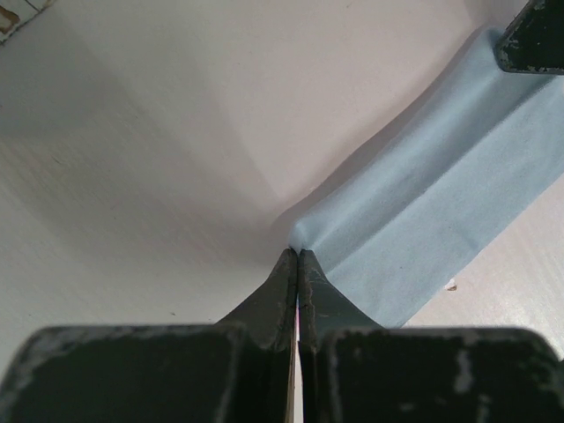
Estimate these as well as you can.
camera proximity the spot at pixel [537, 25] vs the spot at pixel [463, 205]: The spot at pixel [537, 25]
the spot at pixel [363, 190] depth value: 15 cm
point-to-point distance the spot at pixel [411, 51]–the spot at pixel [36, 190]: 15 cm
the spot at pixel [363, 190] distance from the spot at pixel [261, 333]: 9 cm
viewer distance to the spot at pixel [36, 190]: 14 cm
